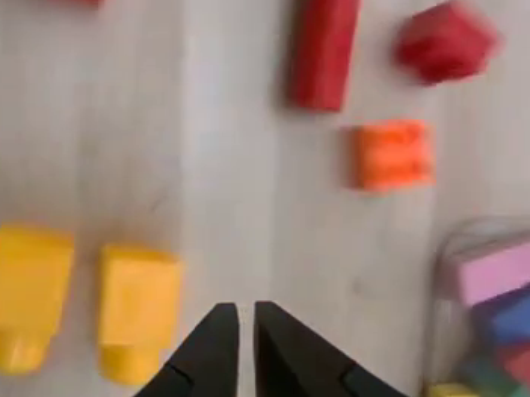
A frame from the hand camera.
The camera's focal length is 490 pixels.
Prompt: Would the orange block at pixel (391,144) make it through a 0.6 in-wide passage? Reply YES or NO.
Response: NO.

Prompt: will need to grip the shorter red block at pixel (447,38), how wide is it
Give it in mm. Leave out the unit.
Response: 42

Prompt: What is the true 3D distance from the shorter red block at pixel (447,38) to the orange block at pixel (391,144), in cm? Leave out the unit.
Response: 5.1

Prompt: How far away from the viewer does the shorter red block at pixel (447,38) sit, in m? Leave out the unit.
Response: 0.218

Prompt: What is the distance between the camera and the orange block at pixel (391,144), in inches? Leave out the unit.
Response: 9.0

